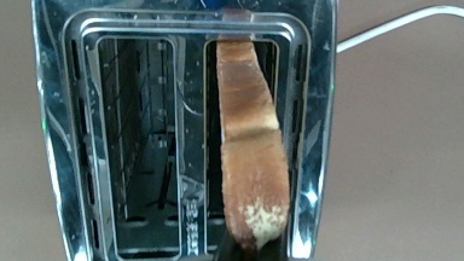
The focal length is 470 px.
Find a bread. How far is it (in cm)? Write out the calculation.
Pixel: (253, 140)
Edge pixels: (221, 145), (281, 142)
Size in pixels = sqrt((281 - 221)^2 + (145 - 142)^2) = 60 px
True size ≈ 1.8 cm
Depth = focal length * true size / size in pixels = 470 * 1.8 / 60 = 14.1 cm
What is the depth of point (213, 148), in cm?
25.5
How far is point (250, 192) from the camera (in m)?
0.130
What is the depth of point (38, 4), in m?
0.216
